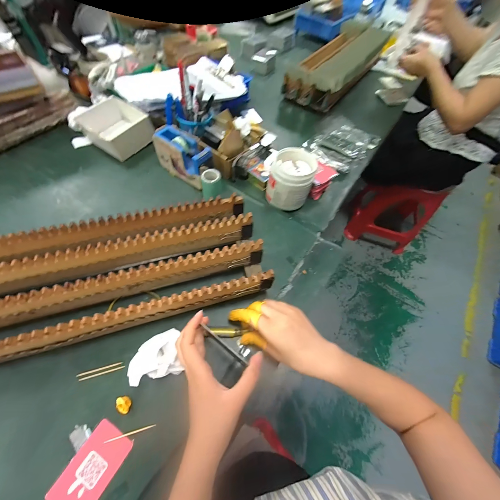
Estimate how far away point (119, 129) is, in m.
0.527
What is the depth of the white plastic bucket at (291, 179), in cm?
49.5
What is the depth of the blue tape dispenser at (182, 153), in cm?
49.0
